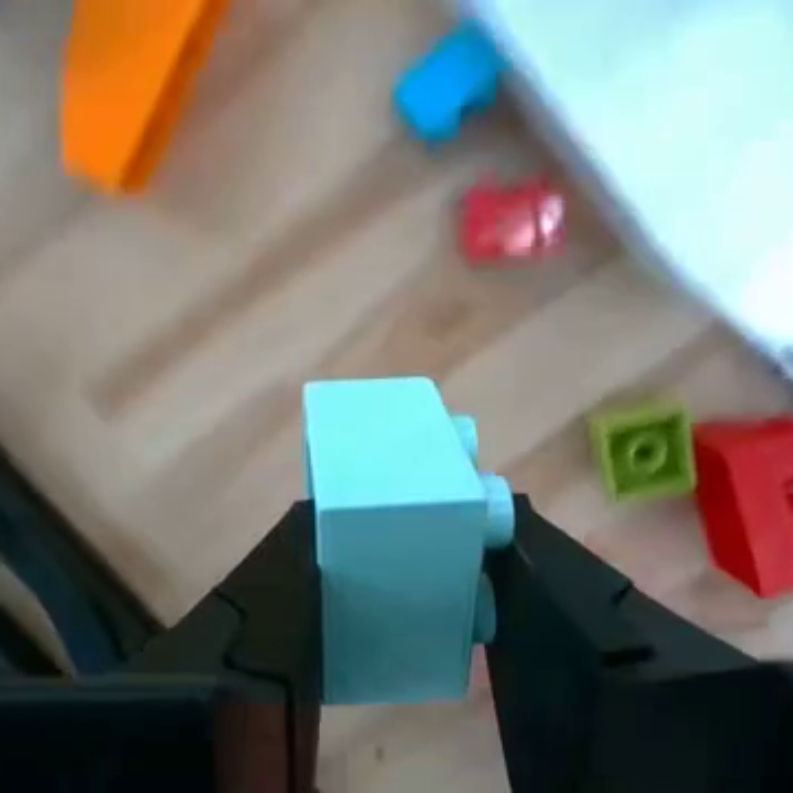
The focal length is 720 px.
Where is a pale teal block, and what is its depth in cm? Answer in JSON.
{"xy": [390, 542], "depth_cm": 8.3}
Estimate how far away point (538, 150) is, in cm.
26.3
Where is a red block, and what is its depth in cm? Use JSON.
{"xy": [767, 501], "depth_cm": 26.1}
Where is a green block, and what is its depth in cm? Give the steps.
Location: (644, 452)
Endpoints: (595, 456), (690, 448)
Size in pixels = √((690 − 595)² + (456 − 448)²) = 95 px
Real size ≈ 3.5 cm
Distance = focal length × real size ÷ size in pixels = 720 × 3.5 ÷ 95 = 26.5 cm
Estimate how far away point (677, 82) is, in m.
0.251
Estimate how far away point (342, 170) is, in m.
0.270
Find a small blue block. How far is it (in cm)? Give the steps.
Location: (448, 82)
Endpoints: (423, 55), (473, 108)
Size in pixels = √((473 − 423)² + (108 − 55)²) = 73 px
Real size ≈ 2.3 cm
Distance = focal length × real size ÷ size in pixels = 720 × 2.3 ÷ 73 = 22.7 cm
